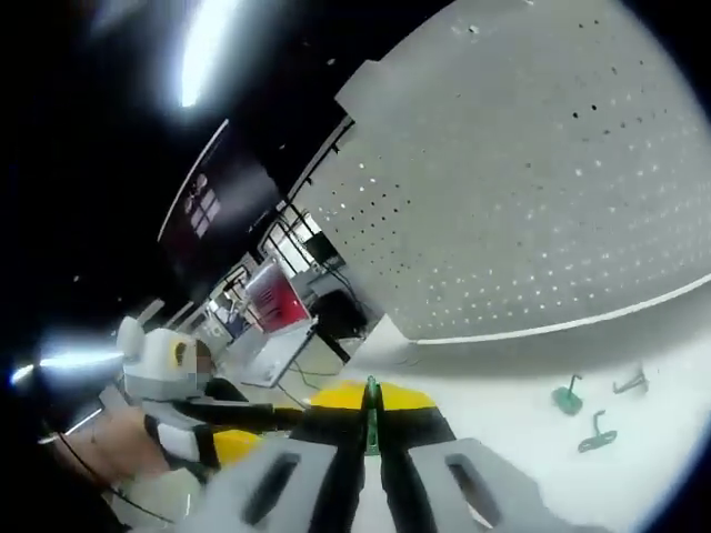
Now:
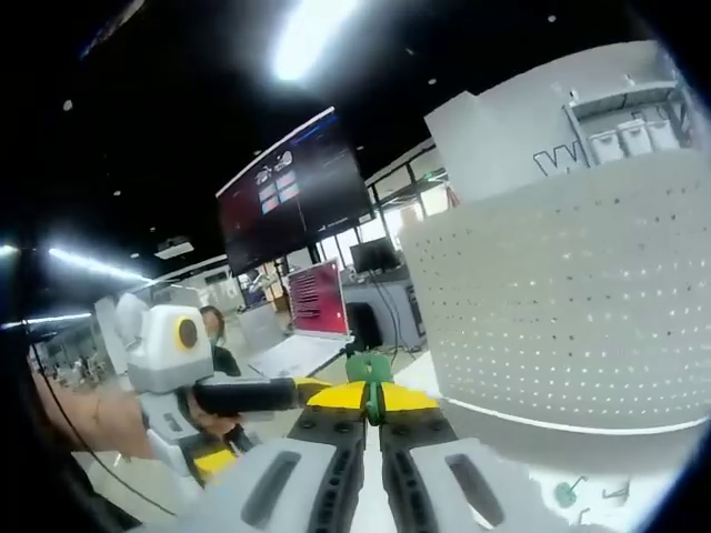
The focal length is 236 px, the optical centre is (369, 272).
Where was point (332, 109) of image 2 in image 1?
[227, 121]
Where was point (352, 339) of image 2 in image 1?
[316, 320]
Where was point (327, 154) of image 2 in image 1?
[235, 163]
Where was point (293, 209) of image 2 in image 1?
[224, 223]
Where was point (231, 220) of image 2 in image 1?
[177, 256]
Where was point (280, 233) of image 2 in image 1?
[220, 249]
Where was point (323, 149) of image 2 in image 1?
[231, 159]
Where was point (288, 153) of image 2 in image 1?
[202, 175]
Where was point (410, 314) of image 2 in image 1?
hidden
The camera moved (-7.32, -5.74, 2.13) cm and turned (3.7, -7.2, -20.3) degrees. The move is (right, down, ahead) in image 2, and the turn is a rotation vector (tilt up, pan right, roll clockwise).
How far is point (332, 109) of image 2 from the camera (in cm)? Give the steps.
Match in image 1: (227, 121)
Lens distortion: too large to triangulate
Estimated depth ≈ 53.4 cm
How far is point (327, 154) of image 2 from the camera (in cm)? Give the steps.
Match in image 1: (235, 163)
Lens distortion: too large to triangulate
Estimated depth ≈ 56.9 cm
